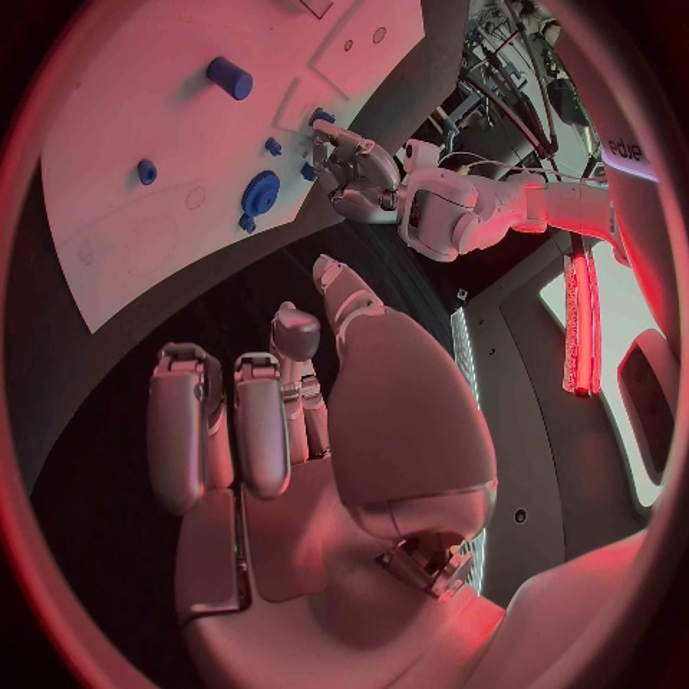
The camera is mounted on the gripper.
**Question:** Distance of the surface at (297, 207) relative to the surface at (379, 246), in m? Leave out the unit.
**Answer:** 1.61

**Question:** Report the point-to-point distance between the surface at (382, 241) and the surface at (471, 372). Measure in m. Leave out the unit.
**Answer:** 1.42

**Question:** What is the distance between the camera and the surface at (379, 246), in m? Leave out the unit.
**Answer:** 1.80

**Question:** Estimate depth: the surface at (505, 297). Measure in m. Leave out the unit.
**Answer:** 1.84

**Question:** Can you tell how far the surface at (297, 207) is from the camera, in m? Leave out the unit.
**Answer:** 0.36

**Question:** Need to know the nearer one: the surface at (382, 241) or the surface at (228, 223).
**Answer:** surface at (228, 223)

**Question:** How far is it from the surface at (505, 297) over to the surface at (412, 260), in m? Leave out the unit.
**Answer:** 1.30

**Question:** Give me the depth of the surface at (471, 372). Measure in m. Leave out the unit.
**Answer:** 1.68

